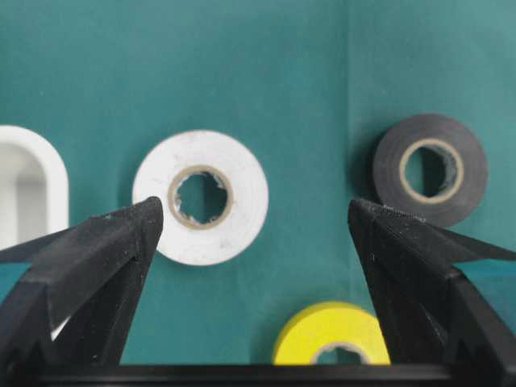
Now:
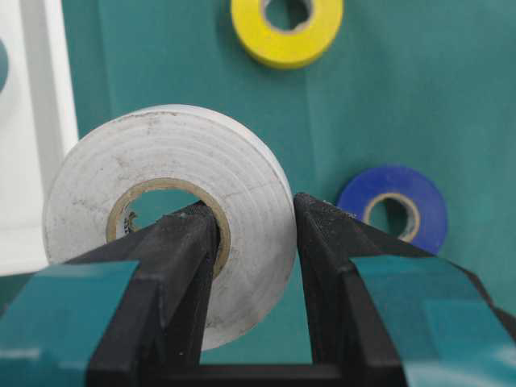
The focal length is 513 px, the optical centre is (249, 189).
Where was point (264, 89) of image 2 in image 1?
out of view
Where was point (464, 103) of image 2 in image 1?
out of view
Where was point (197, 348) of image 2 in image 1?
on the gripper
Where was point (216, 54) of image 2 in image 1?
out of view
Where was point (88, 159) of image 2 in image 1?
moved
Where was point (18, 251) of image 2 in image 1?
out of view
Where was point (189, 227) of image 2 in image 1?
on the gripper
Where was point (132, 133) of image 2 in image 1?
moved
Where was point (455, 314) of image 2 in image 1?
on the gripper
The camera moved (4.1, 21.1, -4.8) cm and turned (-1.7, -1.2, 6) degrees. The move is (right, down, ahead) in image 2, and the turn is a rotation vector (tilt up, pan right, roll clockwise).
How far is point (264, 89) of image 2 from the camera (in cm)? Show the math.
In image 1: out of view, so can't triangulate
Depth ≈ 35.9 cm
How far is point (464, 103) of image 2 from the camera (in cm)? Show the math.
In image 1: out of view, so can't triangulate
Depth ≈ 35.9 cm
